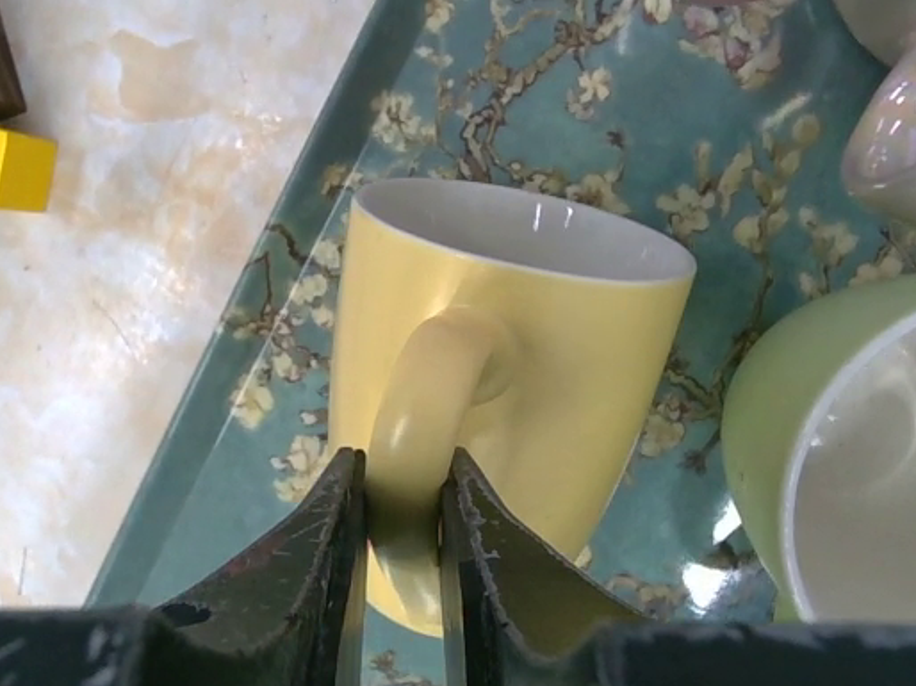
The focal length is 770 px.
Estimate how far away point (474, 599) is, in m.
0.081
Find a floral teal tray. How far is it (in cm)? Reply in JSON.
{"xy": [540, 77], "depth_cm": 22.9}
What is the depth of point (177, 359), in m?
0.266
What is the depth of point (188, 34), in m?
0.253
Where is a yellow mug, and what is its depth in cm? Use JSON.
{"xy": [514, 291], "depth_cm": 14.7}
